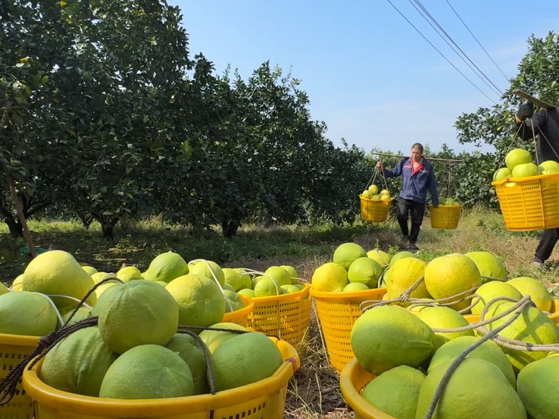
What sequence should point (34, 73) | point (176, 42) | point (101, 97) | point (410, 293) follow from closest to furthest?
1. point (410, 293)
2. point (34, 73)
3. point (101, 97)
4. point (176, 42)

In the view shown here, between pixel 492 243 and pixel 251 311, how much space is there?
5.63 metres

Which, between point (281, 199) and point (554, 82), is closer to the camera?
point (554, 82)

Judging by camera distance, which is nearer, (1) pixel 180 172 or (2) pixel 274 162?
(1) pixel 180 172

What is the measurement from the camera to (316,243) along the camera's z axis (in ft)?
34.0

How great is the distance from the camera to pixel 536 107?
8.91m

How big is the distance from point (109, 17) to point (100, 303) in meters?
6.54

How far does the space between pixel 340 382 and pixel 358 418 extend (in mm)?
138

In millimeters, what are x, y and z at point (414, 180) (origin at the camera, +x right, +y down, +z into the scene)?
(2279, -485, 7205)

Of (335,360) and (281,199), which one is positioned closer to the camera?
(335,360)

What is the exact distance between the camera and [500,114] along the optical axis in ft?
31.6

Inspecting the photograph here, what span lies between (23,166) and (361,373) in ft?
15.5

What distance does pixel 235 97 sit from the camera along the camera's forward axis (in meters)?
10.1

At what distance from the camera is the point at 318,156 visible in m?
11.8

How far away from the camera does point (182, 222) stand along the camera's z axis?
741 centimetres

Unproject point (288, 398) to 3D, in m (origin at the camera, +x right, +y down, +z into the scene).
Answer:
(0.05, 1.05, 2.40)

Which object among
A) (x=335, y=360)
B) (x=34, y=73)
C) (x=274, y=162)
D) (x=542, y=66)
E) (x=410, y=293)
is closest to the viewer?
(x=410, y=293)

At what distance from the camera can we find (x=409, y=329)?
49.9 inches

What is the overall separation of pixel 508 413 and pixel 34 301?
5.02 feet

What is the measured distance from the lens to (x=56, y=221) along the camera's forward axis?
2719 cm

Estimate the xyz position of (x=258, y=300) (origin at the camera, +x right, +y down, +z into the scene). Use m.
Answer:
(-0.12, 0.54, 2.60)

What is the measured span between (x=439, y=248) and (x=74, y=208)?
607cm

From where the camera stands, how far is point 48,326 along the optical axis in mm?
1584
